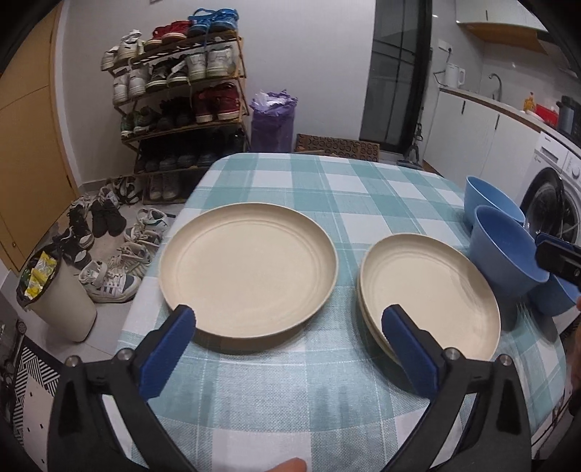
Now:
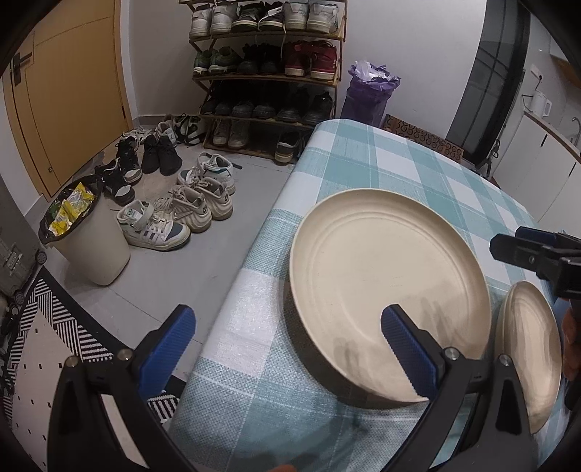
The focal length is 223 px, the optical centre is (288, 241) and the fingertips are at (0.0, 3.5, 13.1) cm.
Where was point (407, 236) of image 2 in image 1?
[260, 231]
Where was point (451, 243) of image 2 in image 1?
[304, 226]
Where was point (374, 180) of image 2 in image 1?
[244, 198]
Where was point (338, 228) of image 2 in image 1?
[200, 239]
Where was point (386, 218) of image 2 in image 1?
[242, 223]
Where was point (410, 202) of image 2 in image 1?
[263, 206]
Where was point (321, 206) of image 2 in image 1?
[186, 227]
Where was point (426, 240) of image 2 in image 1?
[279, 230]
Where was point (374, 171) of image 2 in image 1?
[246, 191]
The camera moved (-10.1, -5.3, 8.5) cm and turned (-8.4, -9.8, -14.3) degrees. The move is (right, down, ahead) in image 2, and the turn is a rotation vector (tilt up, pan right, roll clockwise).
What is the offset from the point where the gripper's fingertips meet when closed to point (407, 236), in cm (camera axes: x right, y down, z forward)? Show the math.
In image 1: (260, 231)
Lens distortion: too large to triangulate
Depth ≈ 20.8 cm
Right of the camera ≈ 12.3 cm
Down from the camera ≈ -0.5 cm
Offset = (right, down, depth) - fingertips = (12.3, -0.5, 20.8) - (0.0, 3.5, 13.1) = (12.3, -4.0, 7.7) cm
Between the fingers? no
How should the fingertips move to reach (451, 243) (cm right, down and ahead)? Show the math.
In image 1: (304, 226)
Lens distortion: too large to triangulate
Depth ≈ 19.5 cm
Right of the camera ≈ 17.7 cm
Down from the camera ≈ 0.3 cm
Offset = (right, down, depth) - fingertips = (17.7, 0.3, 19.5) - (0.0, 3.5, 13.1) = (17.7, -3.2, 6.4) cm
Between the fingers? no
